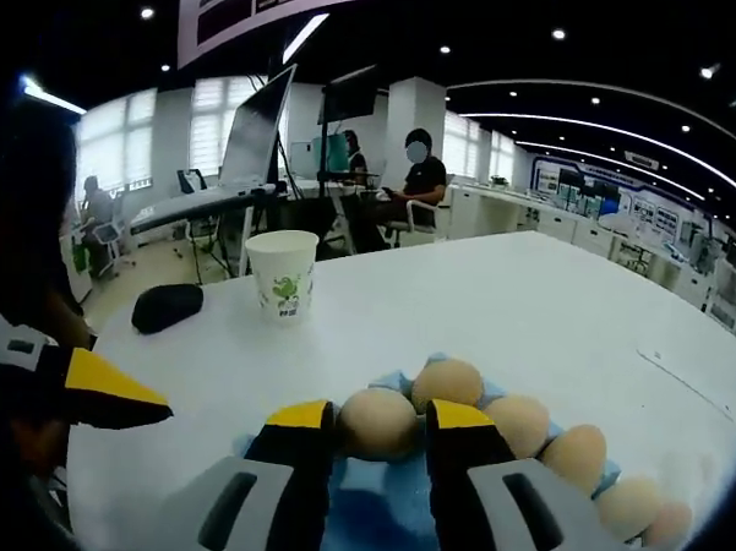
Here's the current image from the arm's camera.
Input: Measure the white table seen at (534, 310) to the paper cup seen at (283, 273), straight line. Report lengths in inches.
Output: 12.1 inches
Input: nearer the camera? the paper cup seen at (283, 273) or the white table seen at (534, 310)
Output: The paper cup
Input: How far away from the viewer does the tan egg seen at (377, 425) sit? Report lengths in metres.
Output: 0.099 metres
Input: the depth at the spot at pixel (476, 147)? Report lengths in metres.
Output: 5.312 metres
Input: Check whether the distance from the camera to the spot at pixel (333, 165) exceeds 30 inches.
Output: Yes
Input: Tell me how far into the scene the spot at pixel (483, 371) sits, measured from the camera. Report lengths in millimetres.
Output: 194 millimetres
